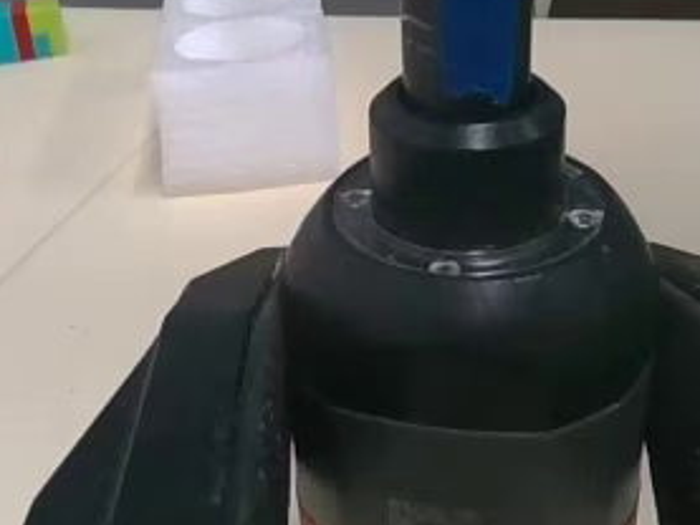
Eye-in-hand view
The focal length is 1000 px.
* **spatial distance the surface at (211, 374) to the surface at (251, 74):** 13.9 in
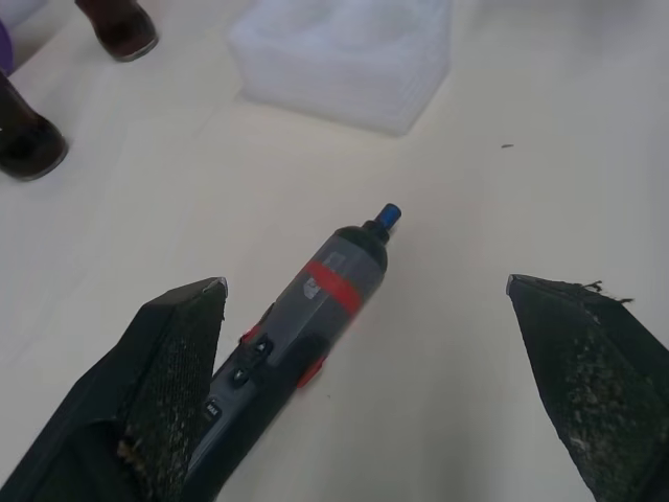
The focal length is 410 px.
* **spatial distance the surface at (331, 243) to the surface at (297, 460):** 3.9 in
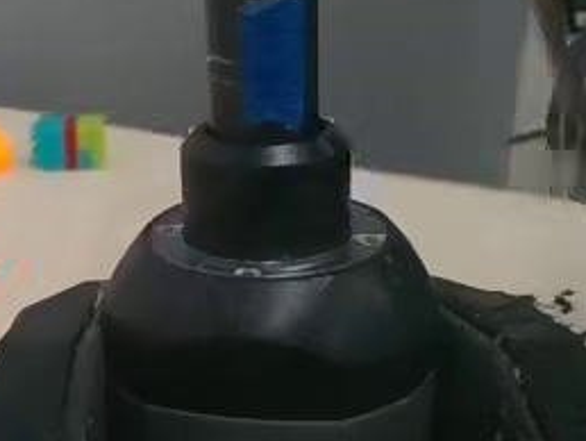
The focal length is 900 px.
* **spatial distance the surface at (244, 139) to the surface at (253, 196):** 0.2 in
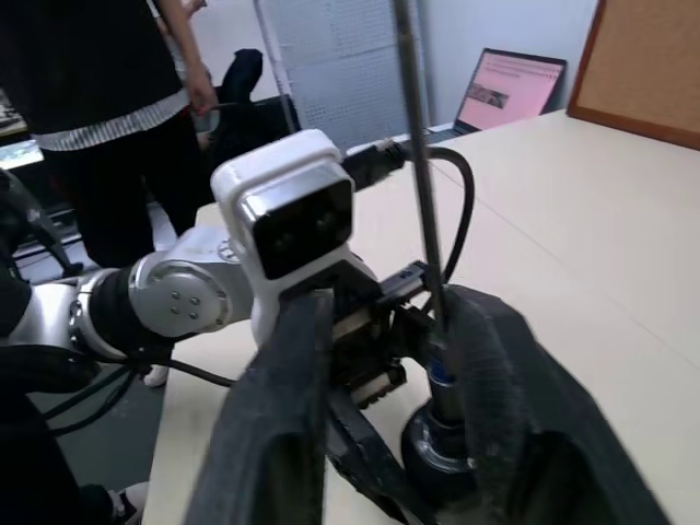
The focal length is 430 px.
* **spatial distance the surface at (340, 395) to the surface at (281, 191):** 3.2 in
